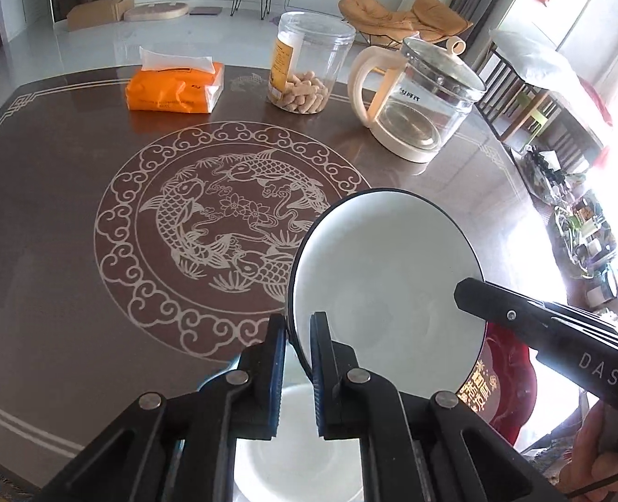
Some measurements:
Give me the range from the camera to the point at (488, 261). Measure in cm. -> 39.9 centimetres
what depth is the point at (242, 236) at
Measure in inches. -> 12.1 inches
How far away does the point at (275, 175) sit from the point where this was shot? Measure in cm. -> 35.9 centimetres
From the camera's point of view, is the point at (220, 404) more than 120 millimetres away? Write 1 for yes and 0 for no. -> 0
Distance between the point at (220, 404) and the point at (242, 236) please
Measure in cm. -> 25.4 centimetres
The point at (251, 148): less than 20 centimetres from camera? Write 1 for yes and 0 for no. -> 0
